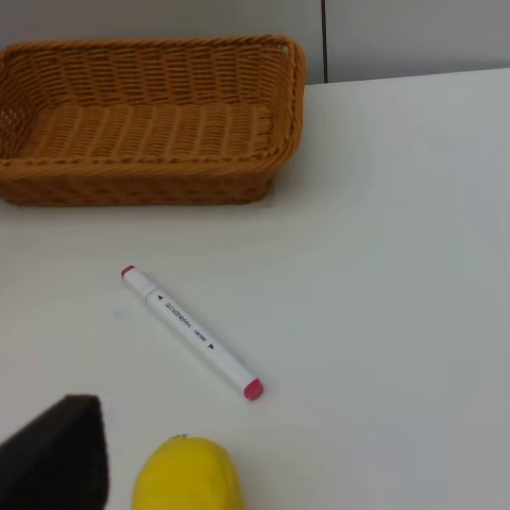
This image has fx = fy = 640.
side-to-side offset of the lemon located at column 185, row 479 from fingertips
6.8 centimeters to the left
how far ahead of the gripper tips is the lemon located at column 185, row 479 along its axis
16.6 centimeters
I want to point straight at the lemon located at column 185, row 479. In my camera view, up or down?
Down
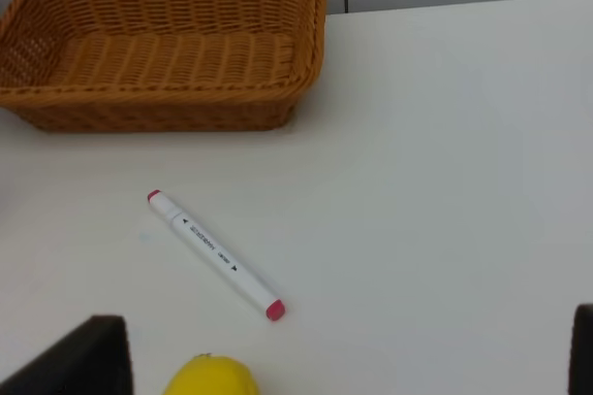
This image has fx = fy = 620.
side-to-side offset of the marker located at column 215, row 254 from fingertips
8.3 centimeters to the left
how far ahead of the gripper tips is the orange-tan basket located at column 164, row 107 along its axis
38.6 centimeters
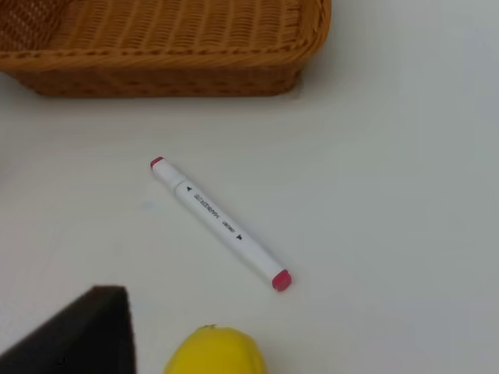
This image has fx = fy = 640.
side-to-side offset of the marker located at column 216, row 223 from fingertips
8.6 centimeters to the left
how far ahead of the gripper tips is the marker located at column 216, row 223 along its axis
28.7 centimeters
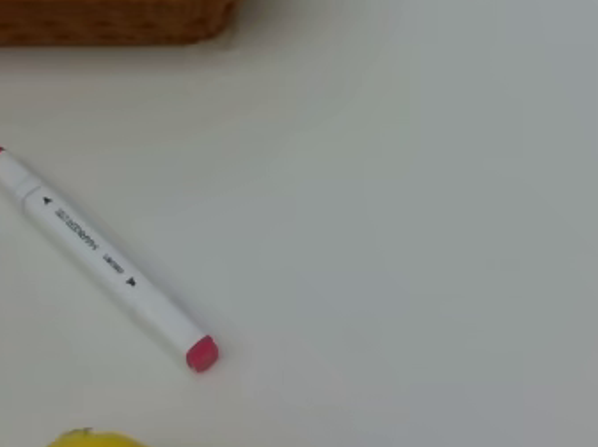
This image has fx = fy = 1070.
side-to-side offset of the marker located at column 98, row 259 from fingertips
8.3 centimeters to the left
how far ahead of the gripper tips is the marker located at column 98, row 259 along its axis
28.5 centimeters
